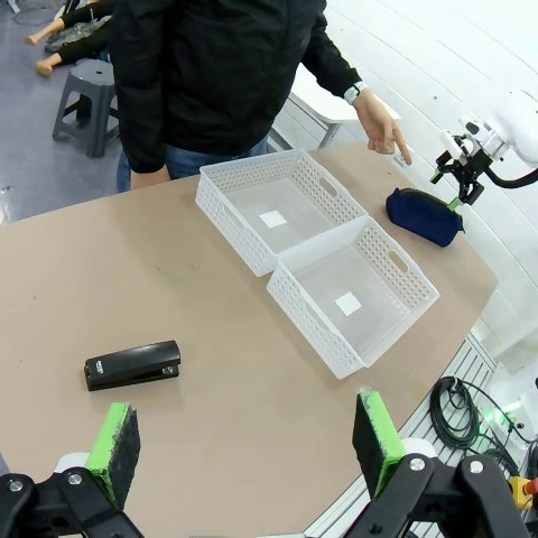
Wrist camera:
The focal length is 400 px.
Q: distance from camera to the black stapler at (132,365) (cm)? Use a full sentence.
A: The camera is separated from the black stapler at (132,365) by 46.4 centimetres.
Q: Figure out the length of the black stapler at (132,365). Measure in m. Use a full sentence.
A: Along its longest axis, the black stapler at (132,365) measures 0.116 metres.
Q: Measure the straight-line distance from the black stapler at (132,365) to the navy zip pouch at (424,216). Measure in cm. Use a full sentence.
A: A straight line from the black stapler at (132,365) to the navy zip pouch at (424,216) would be 77.2 centimetres long.
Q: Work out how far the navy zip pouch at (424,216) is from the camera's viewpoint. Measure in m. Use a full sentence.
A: The navy zip pouch at (424,216) has a depth from the camera of 0.888 metres.
